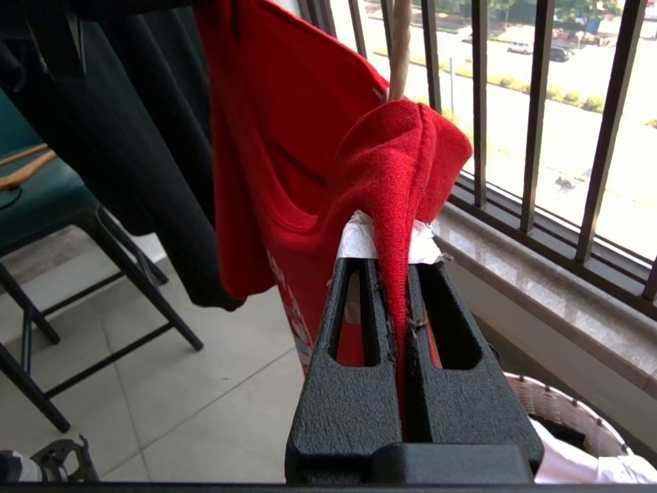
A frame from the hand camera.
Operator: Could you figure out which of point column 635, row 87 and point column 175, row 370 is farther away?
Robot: point column 175, row 370
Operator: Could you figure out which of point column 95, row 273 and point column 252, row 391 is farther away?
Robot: point column 95, row 273
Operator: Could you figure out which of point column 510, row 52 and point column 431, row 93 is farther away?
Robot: point column 431, row 93
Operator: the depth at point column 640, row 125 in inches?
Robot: 25.0
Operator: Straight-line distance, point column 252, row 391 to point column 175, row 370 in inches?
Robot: 10.5
